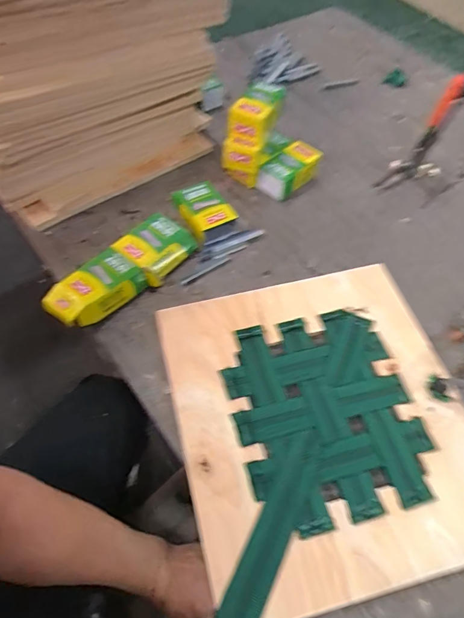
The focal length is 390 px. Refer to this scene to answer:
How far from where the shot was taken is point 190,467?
50.3cm

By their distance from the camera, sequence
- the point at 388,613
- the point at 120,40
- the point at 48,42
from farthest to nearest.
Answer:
the point at 120,40 > the point at 48,42 > the point at 388,613

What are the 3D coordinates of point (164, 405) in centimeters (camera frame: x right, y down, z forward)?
(-9.4, 13.4, 54.4)

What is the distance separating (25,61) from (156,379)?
1.597 feet

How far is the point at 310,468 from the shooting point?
50.6cm

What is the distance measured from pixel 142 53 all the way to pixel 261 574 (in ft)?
2.353

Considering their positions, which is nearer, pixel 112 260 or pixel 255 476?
pixel 255 476

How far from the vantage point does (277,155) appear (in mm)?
792

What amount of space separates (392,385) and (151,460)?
2.400ft

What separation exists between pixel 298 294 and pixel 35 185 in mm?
487

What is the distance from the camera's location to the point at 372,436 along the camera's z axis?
0.535 meters

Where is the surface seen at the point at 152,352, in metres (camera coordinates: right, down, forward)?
(-0.121, 0.066, 0.594)

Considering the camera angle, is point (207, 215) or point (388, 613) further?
point (207, 215)

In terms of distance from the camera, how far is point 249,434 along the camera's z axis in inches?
20.60

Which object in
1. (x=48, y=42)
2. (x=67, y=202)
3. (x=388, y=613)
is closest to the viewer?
(x=388, y=613)

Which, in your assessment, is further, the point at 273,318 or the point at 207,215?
the point at 207,215

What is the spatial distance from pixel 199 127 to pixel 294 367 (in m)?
0.565

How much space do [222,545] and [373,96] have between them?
1.117m

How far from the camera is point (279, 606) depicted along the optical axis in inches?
16.84

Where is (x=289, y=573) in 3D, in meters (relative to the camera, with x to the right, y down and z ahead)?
(0.065, 0.299, 0.445)

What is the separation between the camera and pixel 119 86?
2.031 ft

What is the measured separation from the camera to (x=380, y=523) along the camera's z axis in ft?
1.571

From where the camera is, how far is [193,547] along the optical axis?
0.511 metres
